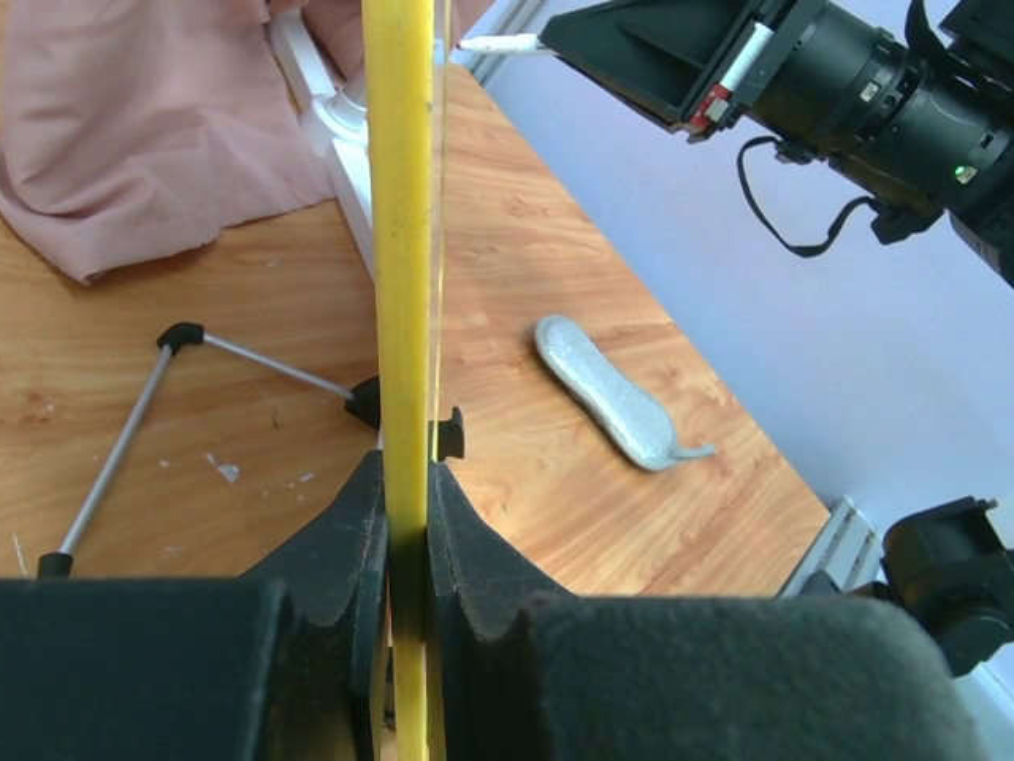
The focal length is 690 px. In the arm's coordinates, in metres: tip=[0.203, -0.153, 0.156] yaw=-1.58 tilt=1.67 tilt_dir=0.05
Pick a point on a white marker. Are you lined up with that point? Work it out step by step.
White marker: at (512, 43)
Going straight down, the gripper lands at: (175, 705)
Error right in the picture ≈ 0.038 m
Error up in the picture ≈ 0.274 m
Picture right, in the arm's axes = (cos(yaw), sin(yaw)) = (cos(-1.58), sin(-1.58)) = (-0.009, -1.000)
Picture up, in the arm's axes = (-sin(yaw), cos(yaw)) = (1.000, -0.009)
Move = error right × picture right + error up × picture up = 0.038 × (-0.009, -1.000) + 0.274 × (1.000, -0.009) = (0.274, -0.040) m
Goal = tip + move = (0.203, -0.153) + (0.274, -0.040) = (0.477, -0.193) m
Length of the move = √(0.274² + (-0.040)²) = 0.277 m
Lined up (within 0.02 m)? 0.277 ≥ 0.02, so no
